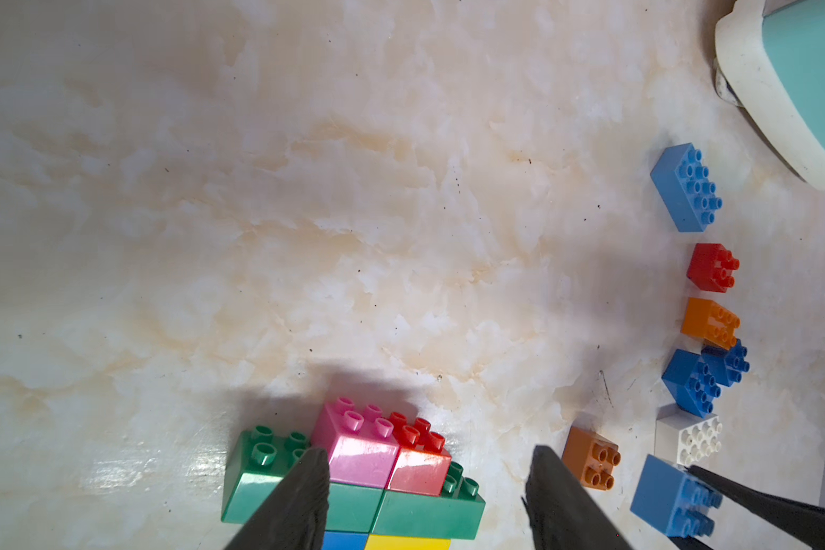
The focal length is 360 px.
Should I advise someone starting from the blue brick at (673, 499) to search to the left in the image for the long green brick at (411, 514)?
Yes.
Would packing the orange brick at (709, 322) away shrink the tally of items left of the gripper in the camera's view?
No.
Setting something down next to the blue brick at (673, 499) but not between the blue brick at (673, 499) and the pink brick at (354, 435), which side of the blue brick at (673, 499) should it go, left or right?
Right.
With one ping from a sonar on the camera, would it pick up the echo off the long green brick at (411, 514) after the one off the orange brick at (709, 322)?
No.
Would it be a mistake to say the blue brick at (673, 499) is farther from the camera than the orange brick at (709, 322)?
Yes.
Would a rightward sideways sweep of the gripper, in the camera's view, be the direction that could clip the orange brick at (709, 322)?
Yes.
